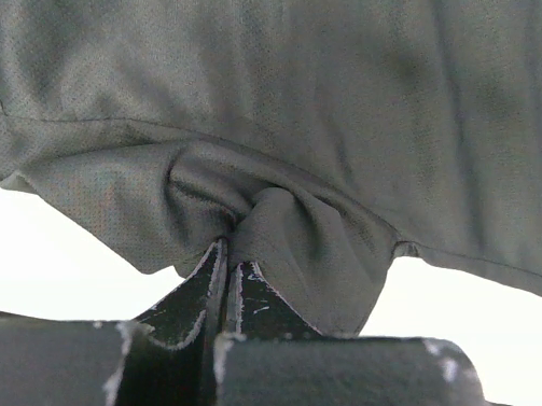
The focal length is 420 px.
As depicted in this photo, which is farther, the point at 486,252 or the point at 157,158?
the point at 486,252

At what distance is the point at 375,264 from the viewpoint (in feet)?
0.639

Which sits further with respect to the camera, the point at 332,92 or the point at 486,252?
the point at 486,252

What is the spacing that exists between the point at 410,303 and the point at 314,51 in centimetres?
14.1

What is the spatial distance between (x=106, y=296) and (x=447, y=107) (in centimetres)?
17.3

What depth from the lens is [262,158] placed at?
16.9cm

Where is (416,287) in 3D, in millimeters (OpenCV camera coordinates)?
(74, 43, 220)

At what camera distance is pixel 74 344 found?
0.032m

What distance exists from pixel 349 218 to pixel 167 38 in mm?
104

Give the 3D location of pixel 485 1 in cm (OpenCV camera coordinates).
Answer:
(7.9, -7.4, 15.7)

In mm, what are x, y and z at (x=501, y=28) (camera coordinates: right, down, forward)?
(88, -66, 163)

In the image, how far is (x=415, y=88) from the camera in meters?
0.168

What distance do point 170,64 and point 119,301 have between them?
11.6cm

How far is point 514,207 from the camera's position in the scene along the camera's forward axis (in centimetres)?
19.9

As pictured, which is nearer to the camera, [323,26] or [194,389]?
[194,389]

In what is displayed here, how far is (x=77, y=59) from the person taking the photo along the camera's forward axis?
143 millimetres

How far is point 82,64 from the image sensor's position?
0.143m

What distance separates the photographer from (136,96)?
151 millimetres

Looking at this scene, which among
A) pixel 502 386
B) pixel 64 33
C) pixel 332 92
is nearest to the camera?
pixel 64 33

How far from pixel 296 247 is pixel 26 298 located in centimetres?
13.1

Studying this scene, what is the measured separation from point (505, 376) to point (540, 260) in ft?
0.305

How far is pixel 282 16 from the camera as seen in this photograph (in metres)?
0.147

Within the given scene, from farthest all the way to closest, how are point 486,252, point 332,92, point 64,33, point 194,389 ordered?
point 486,252 > point 332,92 > point 64,33 > point 194,389
